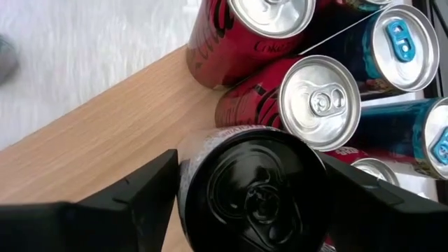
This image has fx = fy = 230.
Prompt: To push the red cans at <318, 101> toward the gripper, which side of it should your hand go on, left or right, as seen from the camera?
Response: Right.

Prompt: Suppose a robot drags the red cans at <318, 101> a little to the right. Relative to the image, is that away from the centre or toward the centre?
Response: Away from the centre.

